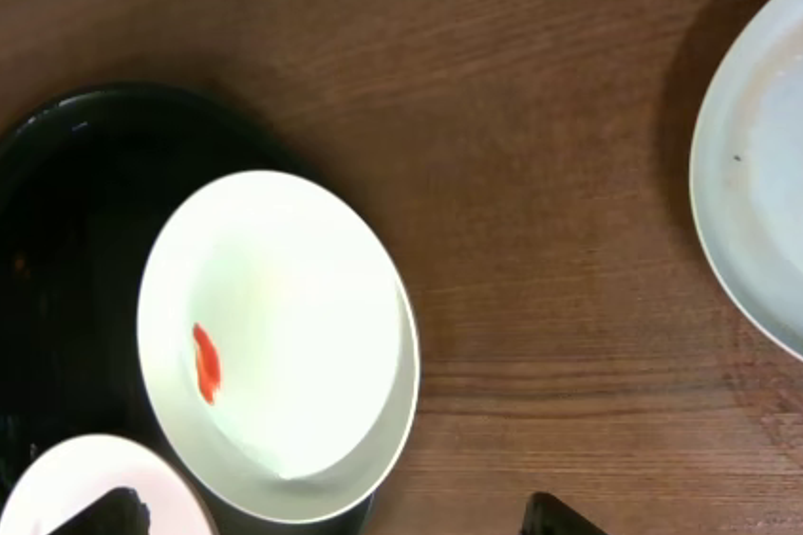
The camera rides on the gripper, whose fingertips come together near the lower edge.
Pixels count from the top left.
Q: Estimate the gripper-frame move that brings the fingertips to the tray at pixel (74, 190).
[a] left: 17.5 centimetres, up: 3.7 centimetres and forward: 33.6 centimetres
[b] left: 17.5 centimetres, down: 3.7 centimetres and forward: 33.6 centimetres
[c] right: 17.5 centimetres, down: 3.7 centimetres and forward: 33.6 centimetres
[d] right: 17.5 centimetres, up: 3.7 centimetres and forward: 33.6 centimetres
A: [b] left: 17.5 centimetres, down: 3.7 centimetres and forward: 33.6 centimetres
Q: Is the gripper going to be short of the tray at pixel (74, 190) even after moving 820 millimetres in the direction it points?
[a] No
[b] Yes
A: [a] No
